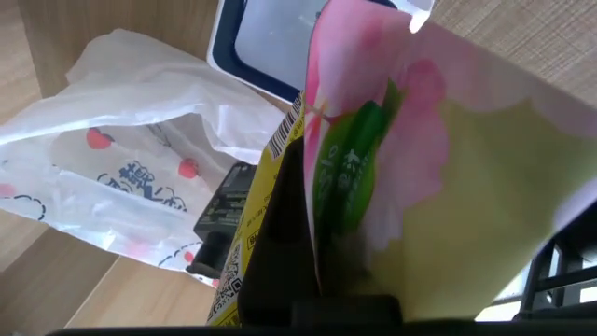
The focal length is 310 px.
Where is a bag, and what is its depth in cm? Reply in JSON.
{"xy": [121, 150], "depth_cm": 34.2}
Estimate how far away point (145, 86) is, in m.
0.255
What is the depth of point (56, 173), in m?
0.277
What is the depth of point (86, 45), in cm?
31.3
